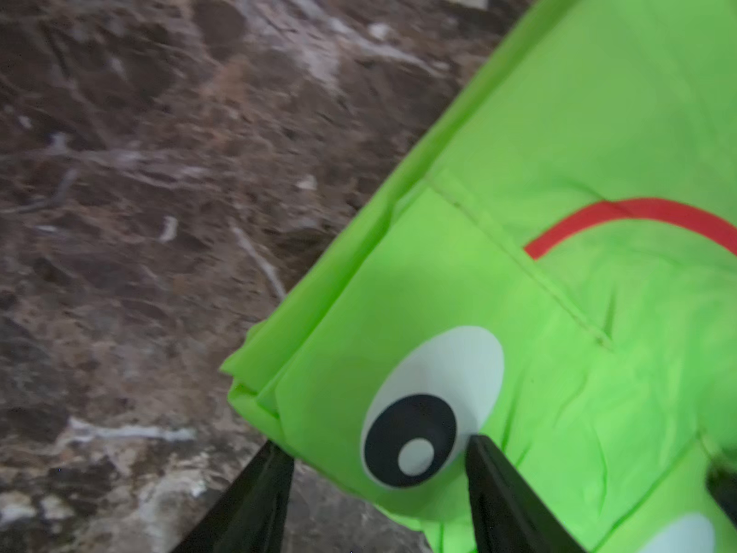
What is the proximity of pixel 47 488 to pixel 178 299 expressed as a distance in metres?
0.08

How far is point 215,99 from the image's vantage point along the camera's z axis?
0.332ft

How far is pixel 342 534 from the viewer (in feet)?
0.42

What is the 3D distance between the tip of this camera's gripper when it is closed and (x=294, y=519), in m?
0.06

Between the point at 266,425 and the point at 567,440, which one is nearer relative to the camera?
the point at 266,425

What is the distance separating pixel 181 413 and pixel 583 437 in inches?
5.80

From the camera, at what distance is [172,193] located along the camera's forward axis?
0.342 ft

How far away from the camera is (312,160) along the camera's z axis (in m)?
0.11

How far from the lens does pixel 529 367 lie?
104 mm

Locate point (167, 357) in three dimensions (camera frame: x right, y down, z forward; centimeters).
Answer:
(-7.0, 2.6, 11.2)

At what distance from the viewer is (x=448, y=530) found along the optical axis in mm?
107

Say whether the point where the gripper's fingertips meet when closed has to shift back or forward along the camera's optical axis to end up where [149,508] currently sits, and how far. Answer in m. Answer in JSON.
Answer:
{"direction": "forward", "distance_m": 0.023}

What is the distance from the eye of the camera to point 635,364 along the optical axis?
10.7 centimetres

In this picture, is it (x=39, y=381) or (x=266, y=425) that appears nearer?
(x=266, y=425)

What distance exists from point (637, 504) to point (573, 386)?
62mm

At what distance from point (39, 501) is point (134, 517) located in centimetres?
3.1

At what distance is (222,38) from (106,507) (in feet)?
0.52

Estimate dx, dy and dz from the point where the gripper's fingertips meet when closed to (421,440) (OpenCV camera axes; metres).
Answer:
(0.012, -0.002, 0.000)

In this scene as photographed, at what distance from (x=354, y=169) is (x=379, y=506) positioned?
103 millimetres

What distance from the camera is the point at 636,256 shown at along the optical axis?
0.10 metres

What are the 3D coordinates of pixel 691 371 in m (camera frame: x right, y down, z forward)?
(0.121, 0.033, 0.110)

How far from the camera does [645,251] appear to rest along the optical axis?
0.10 metres

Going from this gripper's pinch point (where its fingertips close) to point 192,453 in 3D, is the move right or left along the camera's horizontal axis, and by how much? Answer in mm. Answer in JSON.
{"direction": "left", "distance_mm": 69}

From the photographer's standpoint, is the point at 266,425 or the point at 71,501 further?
the point at 71,501

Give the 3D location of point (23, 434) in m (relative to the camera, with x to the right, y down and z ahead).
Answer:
(-0.118, 0.051, 0.111)
